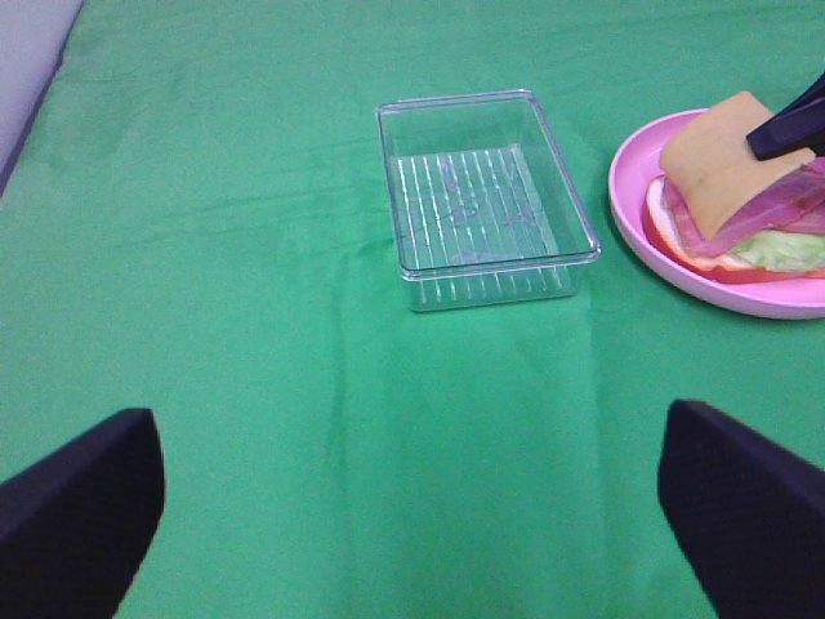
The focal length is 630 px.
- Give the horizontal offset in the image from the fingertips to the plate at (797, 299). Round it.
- right: 27 cm
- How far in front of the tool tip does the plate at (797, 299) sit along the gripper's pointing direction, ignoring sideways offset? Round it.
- 30 cm
